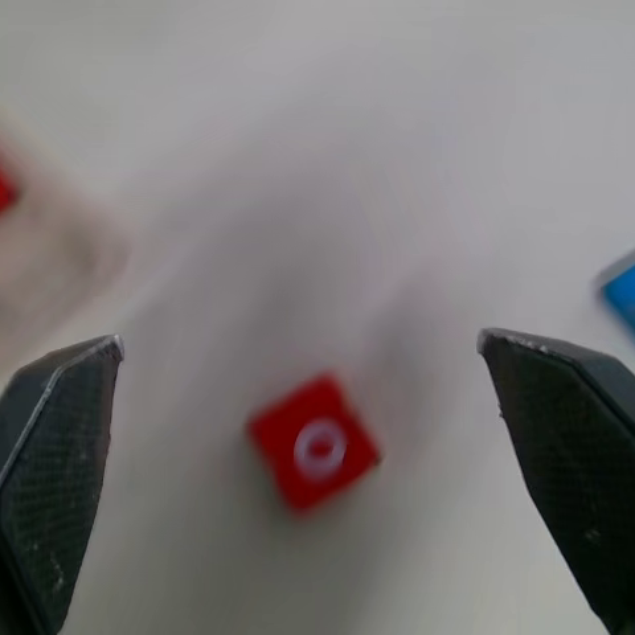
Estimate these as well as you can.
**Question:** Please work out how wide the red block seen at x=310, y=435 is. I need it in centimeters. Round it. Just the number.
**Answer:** 3

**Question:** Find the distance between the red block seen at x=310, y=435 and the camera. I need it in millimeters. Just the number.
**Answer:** 145

